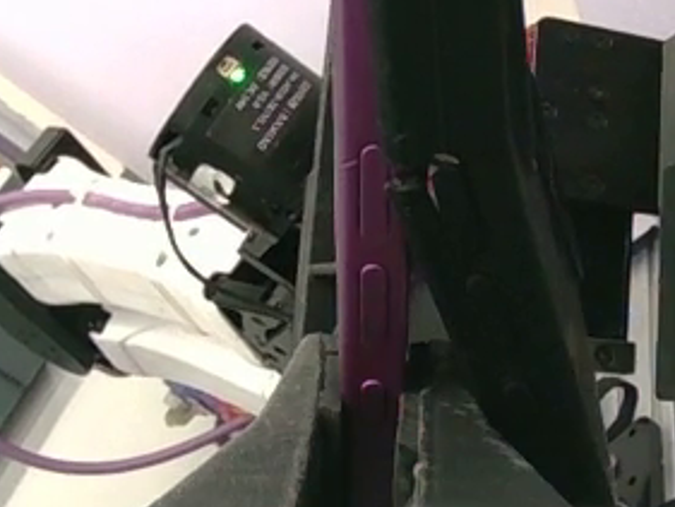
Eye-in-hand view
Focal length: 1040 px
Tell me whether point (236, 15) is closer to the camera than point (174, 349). No
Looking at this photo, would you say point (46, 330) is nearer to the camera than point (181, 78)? Yes
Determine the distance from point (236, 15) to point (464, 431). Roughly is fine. 666 mm
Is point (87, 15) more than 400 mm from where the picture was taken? Yes
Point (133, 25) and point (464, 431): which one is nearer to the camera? Point (464, 431)
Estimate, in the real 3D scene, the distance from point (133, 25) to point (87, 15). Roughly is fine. 34 mm
